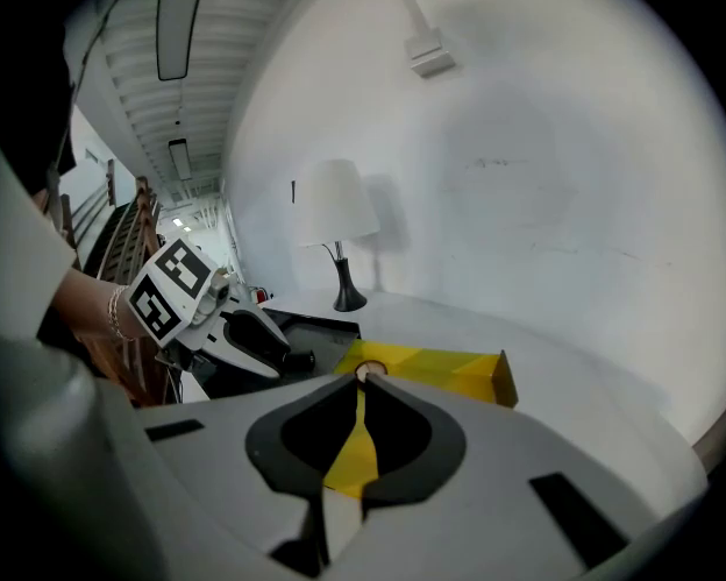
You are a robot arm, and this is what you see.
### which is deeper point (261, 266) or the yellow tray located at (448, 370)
point (261, 266)

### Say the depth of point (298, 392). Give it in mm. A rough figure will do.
77mm

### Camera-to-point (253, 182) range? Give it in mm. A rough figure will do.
1125mm

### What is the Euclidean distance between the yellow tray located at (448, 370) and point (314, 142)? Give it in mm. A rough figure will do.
790mm

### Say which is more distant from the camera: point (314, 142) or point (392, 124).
point (314, 142)

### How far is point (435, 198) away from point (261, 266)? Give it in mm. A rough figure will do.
1870mm

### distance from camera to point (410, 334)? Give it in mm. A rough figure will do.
349mm

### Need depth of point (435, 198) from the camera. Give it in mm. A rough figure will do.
341mm

